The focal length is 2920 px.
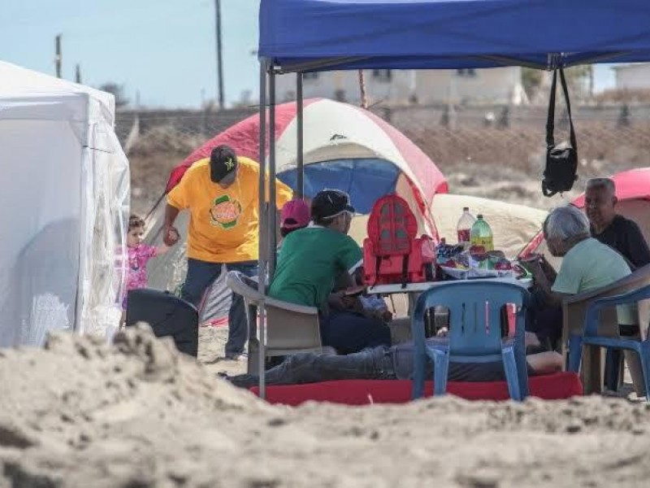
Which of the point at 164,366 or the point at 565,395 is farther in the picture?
the point at 565,395

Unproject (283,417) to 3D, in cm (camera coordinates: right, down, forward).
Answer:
(-13, 54, 900)

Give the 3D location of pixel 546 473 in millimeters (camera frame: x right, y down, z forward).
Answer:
(579, 601, 7629)

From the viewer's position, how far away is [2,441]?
8828 mm

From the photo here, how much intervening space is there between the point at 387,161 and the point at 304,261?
955 centimetres

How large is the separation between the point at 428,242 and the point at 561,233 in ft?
2.16

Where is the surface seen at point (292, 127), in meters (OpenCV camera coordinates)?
(-0.27, -0.97, 24.19)

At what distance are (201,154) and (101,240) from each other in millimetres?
5359

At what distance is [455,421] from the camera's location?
29.1ft

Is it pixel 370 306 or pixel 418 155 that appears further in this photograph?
pixel 418 155

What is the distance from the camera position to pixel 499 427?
29.0 feet

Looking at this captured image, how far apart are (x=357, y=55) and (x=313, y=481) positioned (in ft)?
18.8

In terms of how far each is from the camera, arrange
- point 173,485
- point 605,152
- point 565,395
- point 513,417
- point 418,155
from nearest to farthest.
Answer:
point 173,485
point 513,417
point 565,395
point 418,155
point 605,152

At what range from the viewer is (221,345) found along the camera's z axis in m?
21.3

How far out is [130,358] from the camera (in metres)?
9.41

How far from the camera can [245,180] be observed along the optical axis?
19.9 metres

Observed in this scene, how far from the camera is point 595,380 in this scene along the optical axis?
14687 mm

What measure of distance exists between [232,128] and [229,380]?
9.75 metres

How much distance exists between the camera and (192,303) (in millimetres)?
19406

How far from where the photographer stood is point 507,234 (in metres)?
24.6

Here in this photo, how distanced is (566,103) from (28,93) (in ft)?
12.0

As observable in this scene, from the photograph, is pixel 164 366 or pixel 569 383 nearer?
pixel 164 366

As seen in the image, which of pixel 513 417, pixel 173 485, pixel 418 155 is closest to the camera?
pixel 173 485
